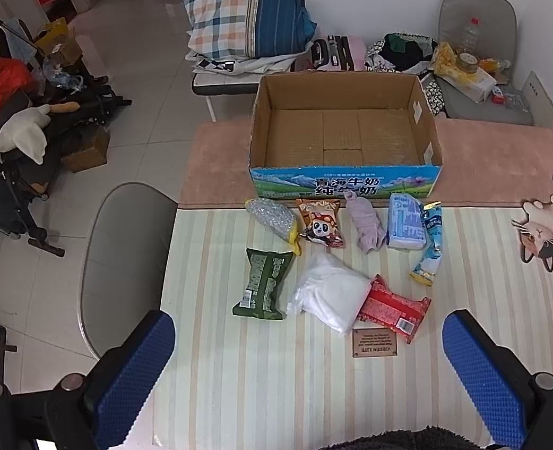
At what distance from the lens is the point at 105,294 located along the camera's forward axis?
0.51m

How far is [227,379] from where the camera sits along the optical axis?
1.678 ft

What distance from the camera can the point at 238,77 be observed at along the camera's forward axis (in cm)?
126.3

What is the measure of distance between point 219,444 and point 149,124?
6.105ft

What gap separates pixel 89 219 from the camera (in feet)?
5.27

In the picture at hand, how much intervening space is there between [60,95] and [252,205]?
183.1 cm

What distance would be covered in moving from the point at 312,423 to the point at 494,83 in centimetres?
136.8

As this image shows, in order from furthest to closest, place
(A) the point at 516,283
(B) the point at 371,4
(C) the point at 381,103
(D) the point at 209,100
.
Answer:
1. (D) the point at 209,100
2. (B) the point at 371,4
3. (C) the point at 381,103
4. (A) the point at 516,283

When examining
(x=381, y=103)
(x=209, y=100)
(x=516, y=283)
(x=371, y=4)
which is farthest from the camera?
(x=209, y=100)

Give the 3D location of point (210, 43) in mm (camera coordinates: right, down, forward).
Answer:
(-293, -758, 1202)

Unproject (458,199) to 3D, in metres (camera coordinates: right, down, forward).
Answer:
(0.379, -0.052, 0.602)

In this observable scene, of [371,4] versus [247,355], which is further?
[371,4]

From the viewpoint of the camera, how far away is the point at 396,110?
716 mm

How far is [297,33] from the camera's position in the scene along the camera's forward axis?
1166mm

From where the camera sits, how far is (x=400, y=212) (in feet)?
1.87

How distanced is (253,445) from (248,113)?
1.68 m

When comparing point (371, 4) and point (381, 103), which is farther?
point (371, 4)

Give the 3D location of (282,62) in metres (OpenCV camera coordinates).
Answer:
(0.014, -0.676, 1.244)

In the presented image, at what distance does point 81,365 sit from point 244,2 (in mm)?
1762

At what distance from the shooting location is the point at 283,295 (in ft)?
1.86

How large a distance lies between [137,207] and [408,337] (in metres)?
0.56

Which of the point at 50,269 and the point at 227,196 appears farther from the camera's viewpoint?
the point at 50,269

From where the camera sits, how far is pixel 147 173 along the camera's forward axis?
1687mm
